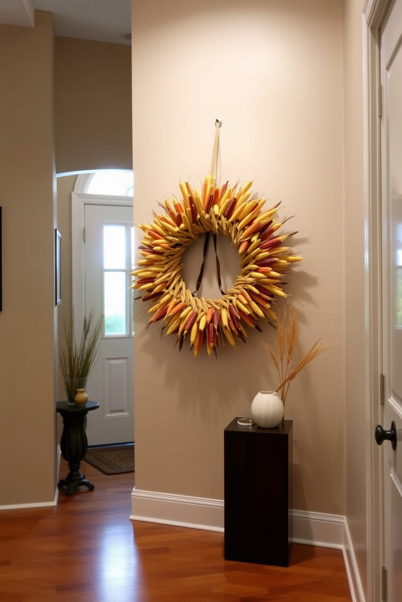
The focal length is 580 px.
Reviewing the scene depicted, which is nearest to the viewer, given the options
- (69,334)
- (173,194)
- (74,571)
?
(74,571)

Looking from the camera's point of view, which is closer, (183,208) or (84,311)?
(183,208)

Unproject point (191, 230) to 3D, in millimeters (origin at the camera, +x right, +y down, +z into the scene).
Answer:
(-50, -388, 3178)

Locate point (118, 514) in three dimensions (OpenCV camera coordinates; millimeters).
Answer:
(-498, 1298, 3500)

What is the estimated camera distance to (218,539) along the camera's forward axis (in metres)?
3.08

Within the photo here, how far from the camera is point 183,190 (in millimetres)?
3156

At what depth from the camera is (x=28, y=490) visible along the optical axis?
3.64m

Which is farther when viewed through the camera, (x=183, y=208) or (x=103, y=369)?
(x=103, y=369)

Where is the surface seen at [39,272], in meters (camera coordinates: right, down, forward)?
(-1.03, -0.18, 3.68)

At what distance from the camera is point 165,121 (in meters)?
3.33

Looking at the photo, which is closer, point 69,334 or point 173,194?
point 173,194

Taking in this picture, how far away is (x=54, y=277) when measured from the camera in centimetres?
374

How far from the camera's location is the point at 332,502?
301cm

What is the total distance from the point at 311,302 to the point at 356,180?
0.83m

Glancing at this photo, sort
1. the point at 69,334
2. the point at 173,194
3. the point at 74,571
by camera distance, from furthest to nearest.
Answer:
the point at 69,334
the point at 173,194
the point at 74,571

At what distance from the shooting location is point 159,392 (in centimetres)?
336

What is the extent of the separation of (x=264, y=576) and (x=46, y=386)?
1786mm

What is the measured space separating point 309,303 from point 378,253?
1.15 metres

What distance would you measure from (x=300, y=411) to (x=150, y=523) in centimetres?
111

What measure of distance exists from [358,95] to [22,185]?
2214 millimetres

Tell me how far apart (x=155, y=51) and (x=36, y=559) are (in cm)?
284

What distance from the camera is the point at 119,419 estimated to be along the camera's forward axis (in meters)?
5.36

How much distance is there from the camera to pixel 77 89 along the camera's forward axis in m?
4.26
